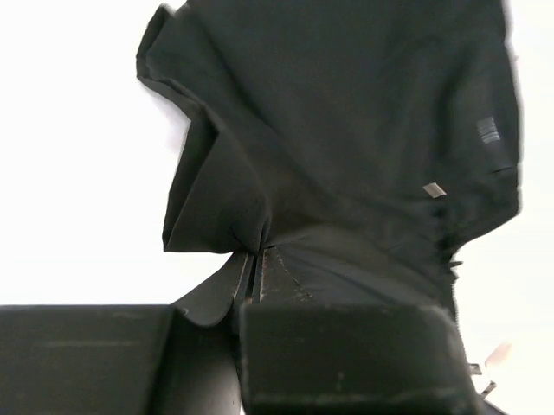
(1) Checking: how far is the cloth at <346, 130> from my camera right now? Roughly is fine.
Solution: 36 cm
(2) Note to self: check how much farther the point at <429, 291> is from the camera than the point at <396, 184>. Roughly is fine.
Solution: 6 cm
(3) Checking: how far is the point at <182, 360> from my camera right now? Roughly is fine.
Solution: 4 cm
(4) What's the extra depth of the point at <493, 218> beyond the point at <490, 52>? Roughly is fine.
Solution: 9 cm
